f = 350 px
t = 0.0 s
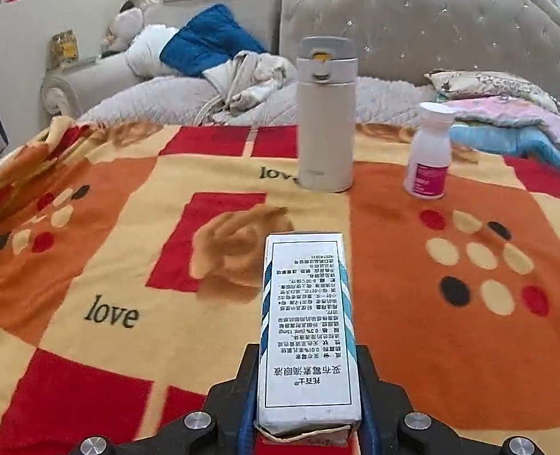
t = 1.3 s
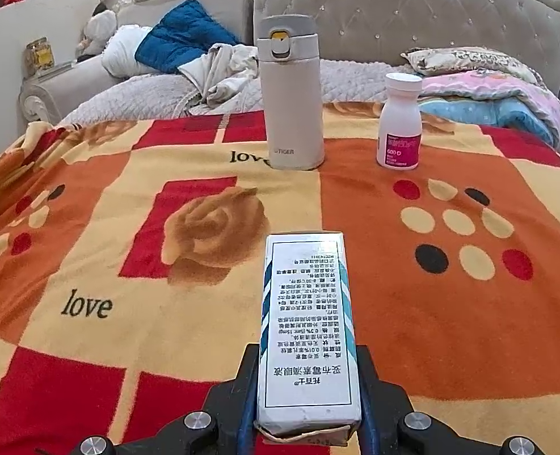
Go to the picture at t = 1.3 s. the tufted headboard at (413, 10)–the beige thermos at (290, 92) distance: 128.7 centimeters
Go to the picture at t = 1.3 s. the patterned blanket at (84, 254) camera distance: 31.3 centimeters
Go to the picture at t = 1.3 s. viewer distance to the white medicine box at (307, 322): 10.3 centimeters
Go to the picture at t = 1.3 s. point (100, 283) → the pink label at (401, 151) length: 33.2 centimeters
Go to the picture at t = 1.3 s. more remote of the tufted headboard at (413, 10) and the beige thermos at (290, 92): The tufted headboard
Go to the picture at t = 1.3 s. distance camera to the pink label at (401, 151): 36.6 centimeters
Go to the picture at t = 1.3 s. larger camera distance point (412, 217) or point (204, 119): Point (204, 119)
